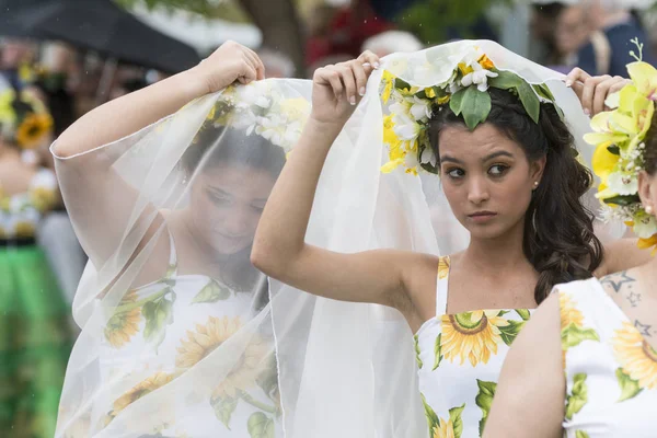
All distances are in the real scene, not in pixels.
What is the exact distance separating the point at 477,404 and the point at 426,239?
992 millimetres

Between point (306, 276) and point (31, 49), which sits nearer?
point (306, 276)

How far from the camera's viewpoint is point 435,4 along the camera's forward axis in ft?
47.9

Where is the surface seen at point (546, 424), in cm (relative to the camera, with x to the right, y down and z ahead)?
(38, 35, 369)

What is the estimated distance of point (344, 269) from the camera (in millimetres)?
5383

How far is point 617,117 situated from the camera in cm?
411

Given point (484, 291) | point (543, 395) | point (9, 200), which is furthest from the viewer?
point (9, 200)

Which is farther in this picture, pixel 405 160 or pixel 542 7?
pixel 542 7

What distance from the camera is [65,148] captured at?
557cm

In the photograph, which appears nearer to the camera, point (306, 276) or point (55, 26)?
point (306, 276)

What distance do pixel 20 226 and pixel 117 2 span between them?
3251mm

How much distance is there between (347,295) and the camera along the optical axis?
5.39 metres

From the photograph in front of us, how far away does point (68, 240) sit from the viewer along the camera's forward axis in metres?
12.5

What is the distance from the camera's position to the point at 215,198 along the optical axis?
5756 millimetres

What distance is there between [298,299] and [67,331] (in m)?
6.92

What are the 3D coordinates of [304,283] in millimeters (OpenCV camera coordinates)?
(-59, 161, 5387)

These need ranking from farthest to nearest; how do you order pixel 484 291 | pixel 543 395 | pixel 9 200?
pixel 9 200
pixel 484 291
pixel 543 395

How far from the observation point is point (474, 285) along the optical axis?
208 inches

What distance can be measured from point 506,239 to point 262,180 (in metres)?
0.80

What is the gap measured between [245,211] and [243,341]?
13.7 inches

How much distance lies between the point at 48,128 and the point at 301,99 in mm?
7313

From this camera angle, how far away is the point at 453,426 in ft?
16.4

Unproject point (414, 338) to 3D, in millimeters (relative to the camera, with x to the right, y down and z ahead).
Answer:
(213, 297, 5308)
